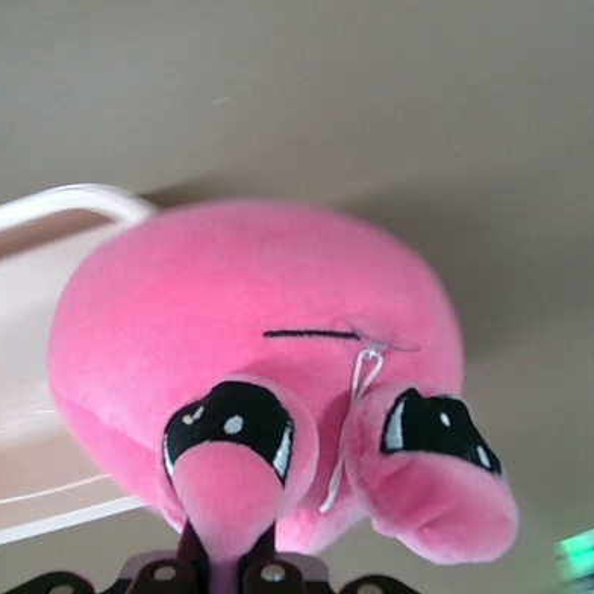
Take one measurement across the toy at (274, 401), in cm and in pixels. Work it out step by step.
Actual span ≈ 16.2 cm
Edge pixels: (94, 459), (460, 343)
Apparent span = sqrt((460 - 94)^2 + (459 - 343)^2) = 384 px
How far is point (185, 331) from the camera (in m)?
0.22
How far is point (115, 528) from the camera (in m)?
0.62
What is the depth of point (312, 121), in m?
0.49
